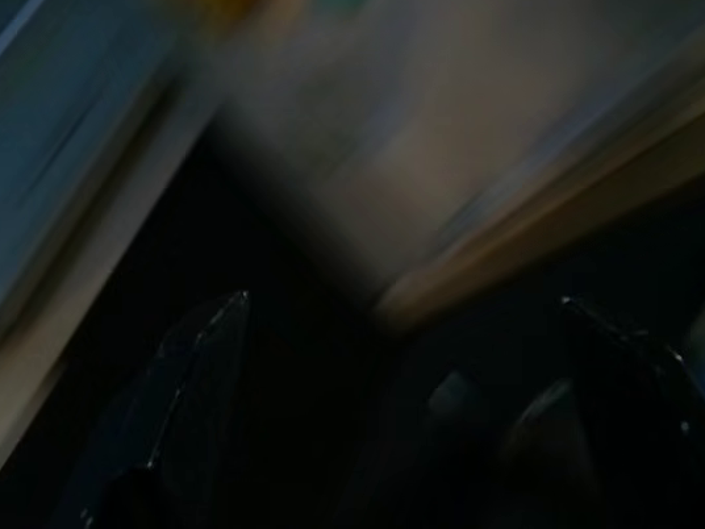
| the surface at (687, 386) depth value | 3.0 inches |
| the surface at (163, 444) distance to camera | 2.7 inches |
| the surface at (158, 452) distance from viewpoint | 2.7 inches |
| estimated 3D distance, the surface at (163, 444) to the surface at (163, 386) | 0.4 inches |
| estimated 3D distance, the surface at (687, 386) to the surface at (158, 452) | 2.9 inches |
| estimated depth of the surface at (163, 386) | 3.0 inches |
